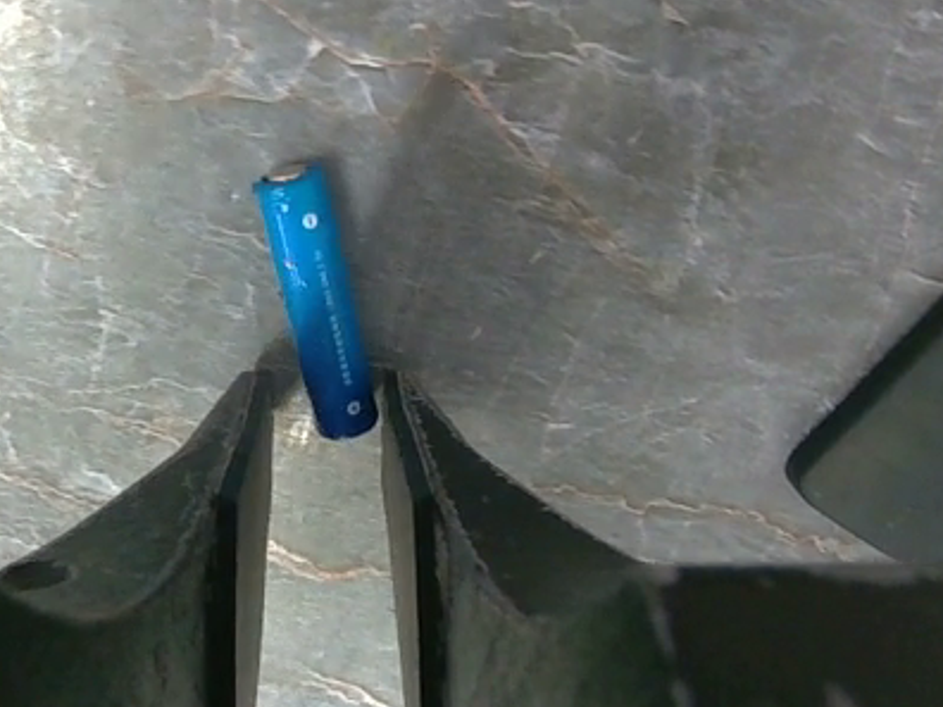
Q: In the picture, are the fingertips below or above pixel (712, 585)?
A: Above
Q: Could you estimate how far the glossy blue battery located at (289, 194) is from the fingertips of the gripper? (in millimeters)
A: About 34 millimeters
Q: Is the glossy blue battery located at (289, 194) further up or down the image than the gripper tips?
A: Up
